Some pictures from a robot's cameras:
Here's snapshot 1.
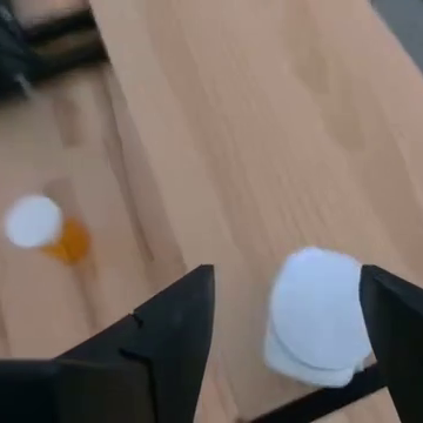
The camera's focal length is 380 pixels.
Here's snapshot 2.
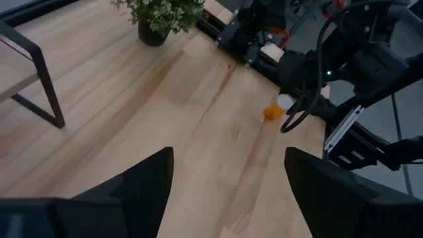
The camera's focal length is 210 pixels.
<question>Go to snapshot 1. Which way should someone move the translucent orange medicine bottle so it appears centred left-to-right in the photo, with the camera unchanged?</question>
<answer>right</answer>
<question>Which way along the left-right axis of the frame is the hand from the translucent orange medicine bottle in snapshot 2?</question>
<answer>left</answer>
